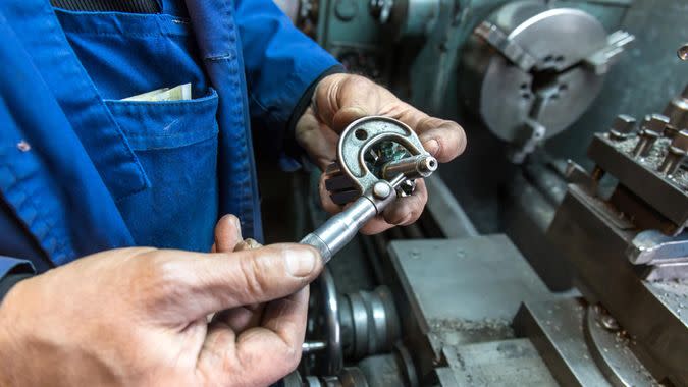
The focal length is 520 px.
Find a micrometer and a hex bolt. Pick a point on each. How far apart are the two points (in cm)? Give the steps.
Micrometer: at (369, 177), depth ~ 33.9 cm
Hex bolt: at (649, 133), depth ~ 36.4 cm
Difference across the image ~ 20.2 cm
Depth difference = 36.4 - 33.9 = 2.5 cm
Total distance = sqrt(difference across the image**2 + depth difference**2) = sqrt(20.2**2 + 2.5**2) = 20.4 cm
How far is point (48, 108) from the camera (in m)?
0.29
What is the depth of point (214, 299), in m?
0.27
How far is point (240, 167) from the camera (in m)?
0.42
